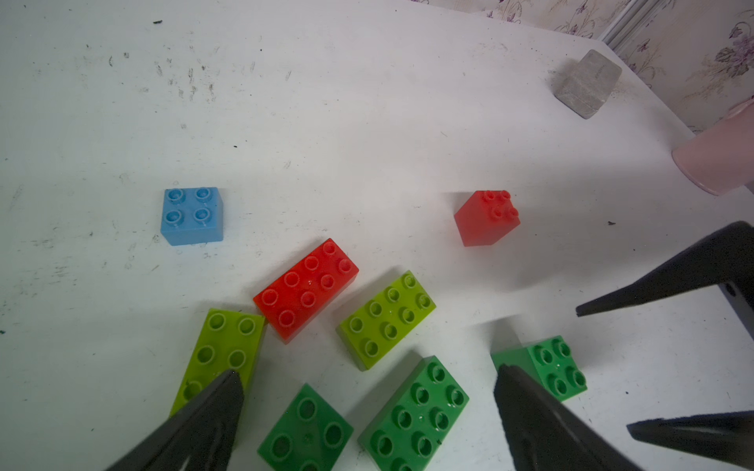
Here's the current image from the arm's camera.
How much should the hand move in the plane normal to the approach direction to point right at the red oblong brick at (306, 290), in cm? 4.3 cm left / 2.1 cm down
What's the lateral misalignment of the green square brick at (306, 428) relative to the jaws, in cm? 3.1 cm left
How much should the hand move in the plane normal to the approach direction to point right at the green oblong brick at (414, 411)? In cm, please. 2.4 cm right / 7.0 cm down
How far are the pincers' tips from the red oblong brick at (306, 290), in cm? 8.9 cm
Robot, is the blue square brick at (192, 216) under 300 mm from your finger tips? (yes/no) yes
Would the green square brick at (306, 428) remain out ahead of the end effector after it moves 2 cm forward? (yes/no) no
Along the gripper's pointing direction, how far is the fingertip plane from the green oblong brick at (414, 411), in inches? 1.3 in
